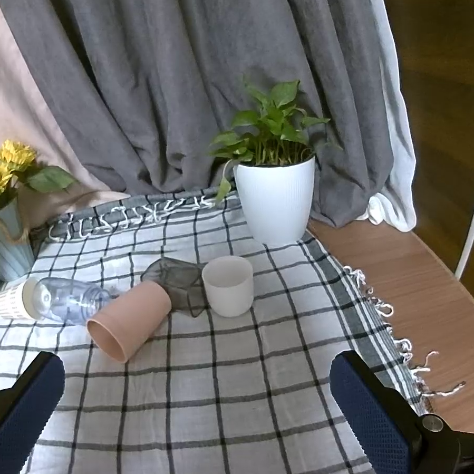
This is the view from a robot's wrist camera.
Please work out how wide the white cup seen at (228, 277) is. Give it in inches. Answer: 2.4 inches
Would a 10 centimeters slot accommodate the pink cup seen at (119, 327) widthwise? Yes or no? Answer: yes
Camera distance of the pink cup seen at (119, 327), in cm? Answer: 37.8 centimeters
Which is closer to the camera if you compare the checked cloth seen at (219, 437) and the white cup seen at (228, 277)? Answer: the checked cloth
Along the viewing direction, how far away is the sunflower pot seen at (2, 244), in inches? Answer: 22.1 inches
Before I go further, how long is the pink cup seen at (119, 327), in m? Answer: 0.121 meters
